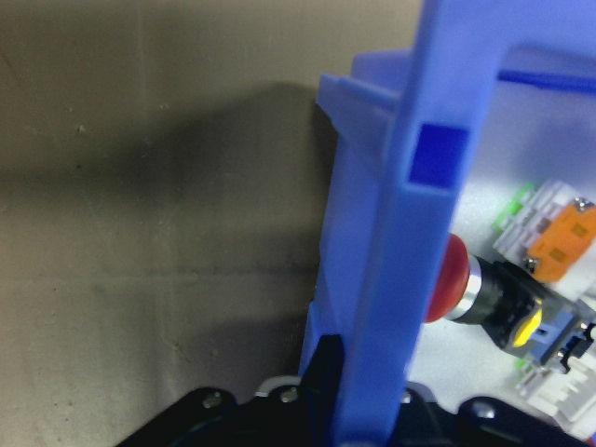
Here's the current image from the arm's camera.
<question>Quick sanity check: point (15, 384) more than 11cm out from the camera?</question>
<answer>yep</answer>
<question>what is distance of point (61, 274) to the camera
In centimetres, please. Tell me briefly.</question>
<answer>Close to 20.6cm.</answer>
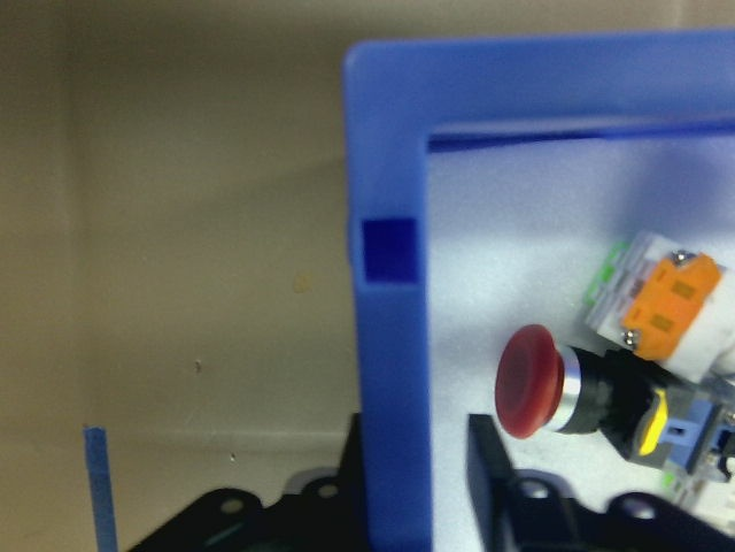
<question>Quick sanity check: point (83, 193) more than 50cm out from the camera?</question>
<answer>nope</answer>
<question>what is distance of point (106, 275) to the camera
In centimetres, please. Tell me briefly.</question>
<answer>Close to 22.0cm.</answer>
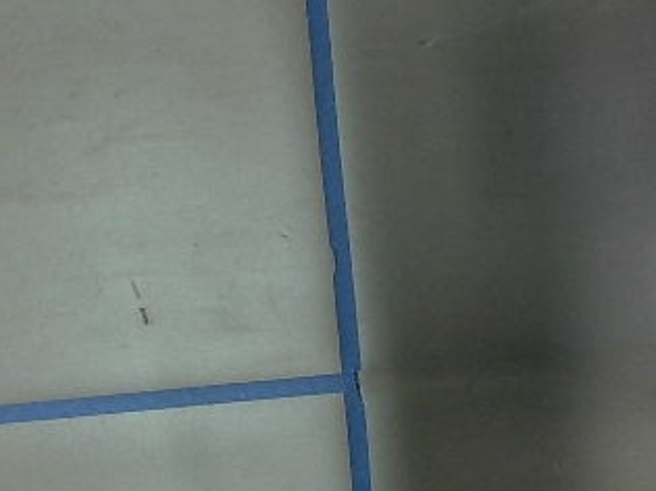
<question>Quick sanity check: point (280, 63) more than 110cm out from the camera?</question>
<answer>nope</answer>
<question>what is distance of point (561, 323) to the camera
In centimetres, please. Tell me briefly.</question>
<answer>Close to 47.4cm.</answer>
